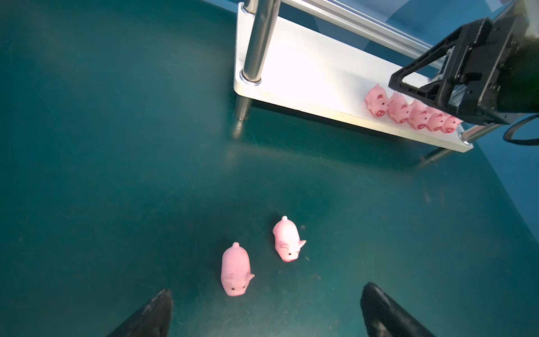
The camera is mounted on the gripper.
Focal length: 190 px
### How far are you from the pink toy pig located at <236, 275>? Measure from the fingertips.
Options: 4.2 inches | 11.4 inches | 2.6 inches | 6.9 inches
4.2 inches

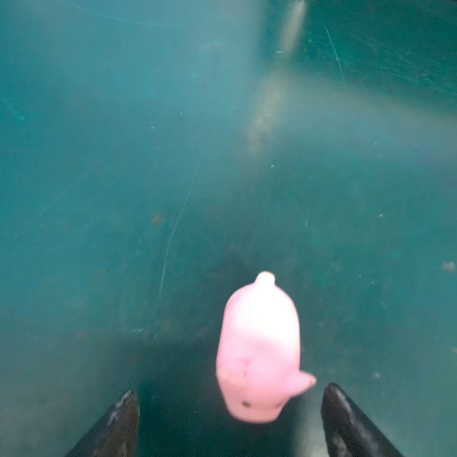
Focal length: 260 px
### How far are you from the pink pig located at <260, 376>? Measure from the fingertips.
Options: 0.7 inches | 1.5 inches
0.7 inches

